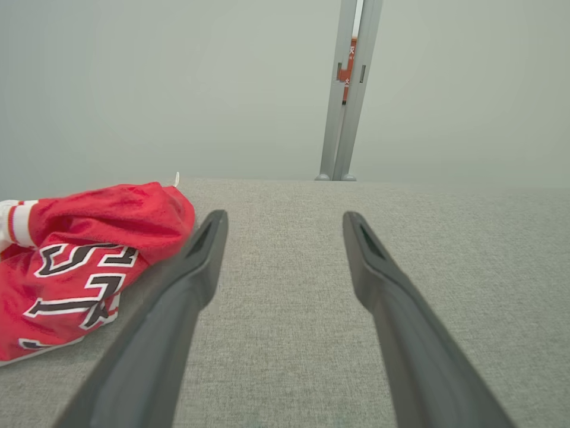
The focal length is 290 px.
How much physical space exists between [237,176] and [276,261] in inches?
19.50

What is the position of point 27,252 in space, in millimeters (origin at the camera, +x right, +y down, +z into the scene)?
(-210, 32, 225)

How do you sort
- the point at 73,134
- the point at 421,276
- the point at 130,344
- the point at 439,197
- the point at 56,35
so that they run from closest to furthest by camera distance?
1. the point at 130,344
2. the point at 421,276
3. the point at 439,197
4. the point at 56,35
5. the point at 73,134

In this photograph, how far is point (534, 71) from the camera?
2.119 ft

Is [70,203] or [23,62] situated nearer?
[70,203]

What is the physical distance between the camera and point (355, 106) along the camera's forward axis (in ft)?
2.173

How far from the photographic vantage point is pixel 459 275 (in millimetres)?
266

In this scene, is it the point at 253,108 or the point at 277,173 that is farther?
the point at 277,173

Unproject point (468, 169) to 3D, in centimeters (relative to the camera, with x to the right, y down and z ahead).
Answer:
(48.7, -11.8, 77.2)

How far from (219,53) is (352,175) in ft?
1.403

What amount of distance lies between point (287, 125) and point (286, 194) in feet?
1.125

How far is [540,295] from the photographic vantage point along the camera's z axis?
0.826 feet

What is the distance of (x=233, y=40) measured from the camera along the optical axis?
568 mm

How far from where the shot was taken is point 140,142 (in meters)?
0.666

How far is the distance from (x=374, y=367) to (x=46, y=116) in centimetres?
79.9

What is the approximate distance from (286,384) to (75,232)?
0.168m

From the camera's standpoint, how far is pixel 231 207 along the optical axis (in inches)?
13.53

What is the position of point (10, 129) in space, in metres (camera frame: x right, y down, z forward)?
(-0.635, -0.195, 0.620)

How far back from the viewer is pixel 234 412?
16.7cm

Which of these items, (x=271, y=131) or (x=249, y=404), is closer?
(x=249, y=404)

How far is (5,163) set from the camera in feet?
2.174

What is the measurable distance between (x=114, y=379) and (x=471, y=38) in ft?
2.635

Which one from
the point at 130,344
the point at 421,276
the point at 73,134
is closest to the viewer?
the point at 130,344
